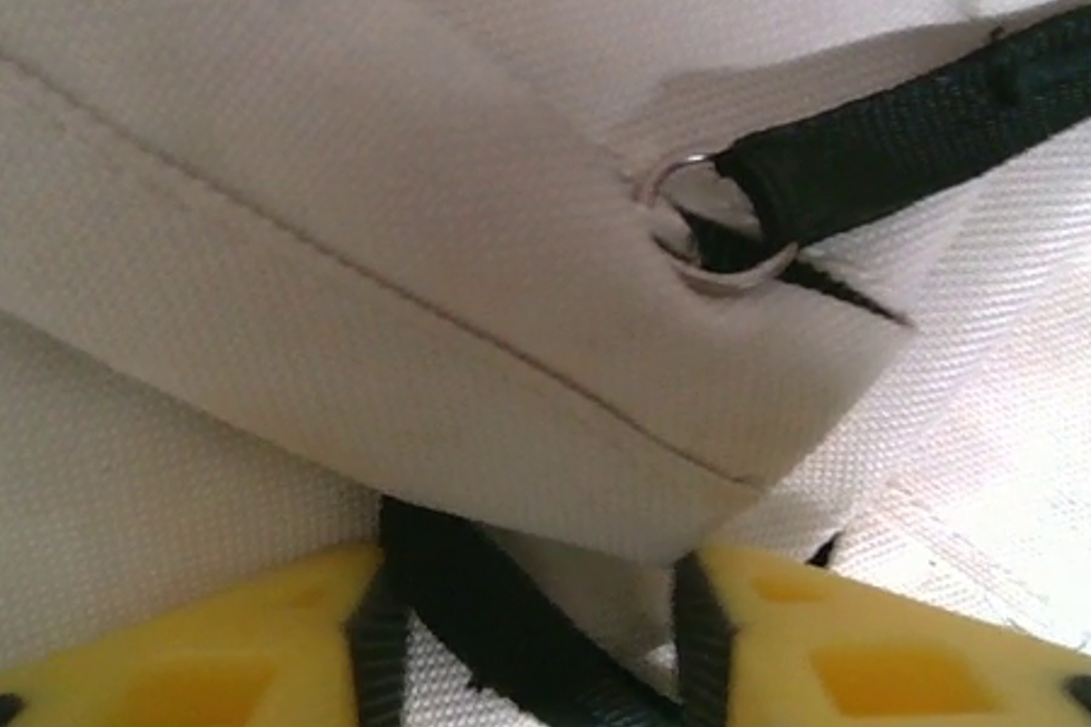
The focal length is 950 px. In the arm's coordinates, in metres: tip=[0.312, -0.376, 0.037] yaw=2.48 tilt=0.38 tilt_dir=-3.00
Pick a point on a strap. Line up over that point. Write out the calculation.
Strap: at (575, 711)
Spot straight below the gripper: (540, 583)
Offset right in the image ≈ 0.004 m
Offset up in the image ≈ -0.016 m
Image right, in the arm's axes = (cos(yaw), sin(yaw)) = (cos(2.48), sin(2.48)) = (-0.789, 0.614)
Image up, in the arm's axes = (-sin(yaw), cos(yaw)) = (-0.614, -0.789)
Move = offset right * image right + offset up * image up = 0.004 * (-0.789, 0.614) + (-0.016) * (-0.614, -0.789) = (0.007, 0.015) m
Goal = tip + move = (0.312, -0.376) + (0.007, 0.015) = (0.319, -0.361) m
Length of the move = sqrt(0.007^2 + 0.015^2) = 0.017 m
Lined up before the move (within 0.02 m)? 0.017 < 0.02, so yes
